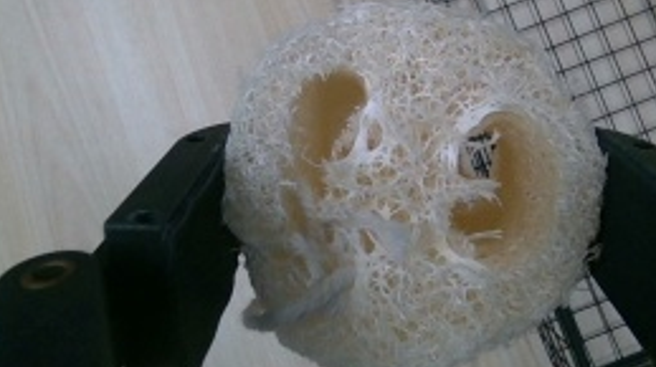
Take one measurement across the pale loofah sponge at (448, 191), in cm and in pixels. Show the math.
Physical span: about 5.7 cm
Opposite edges: (229, 191), (599, 191)
Apparent span = 599 - 229 = 370 px
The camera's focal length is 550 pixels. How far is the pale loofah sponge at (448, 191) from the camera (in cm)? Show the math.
Depth = focal length * physical span / apparent span = 550 * 5.7 / 370 = 8.5 cm
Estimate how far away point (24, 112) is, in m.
0.270
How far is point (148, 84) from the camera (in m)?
0.269
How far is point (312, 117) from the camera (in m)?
0.083
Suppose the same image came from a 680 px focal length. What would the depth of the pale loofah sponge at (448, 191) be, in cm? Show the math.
Depth = focal length * physical span / apparent span = 680 * 5.7 / 370 = 10.5 cm
